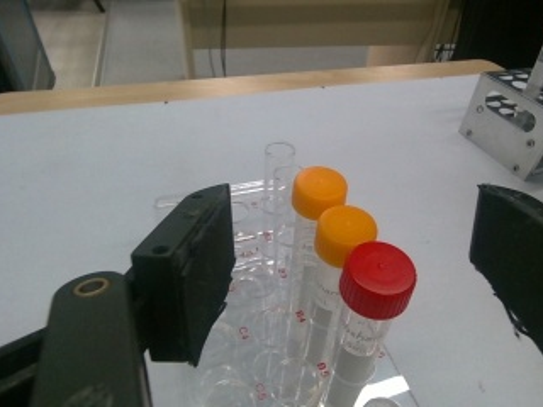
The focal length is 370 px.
1. Suppose the red cap at pixel (x=379, y=268) gets flicked horizontally so it leaves the picture as soon as possible. Does it go right or left?
right
2. Turning the picture 90 degrees anticlockwise into portrait, which half would hold the red cap at pixel (x=379, y=268), the bottom or top?
top
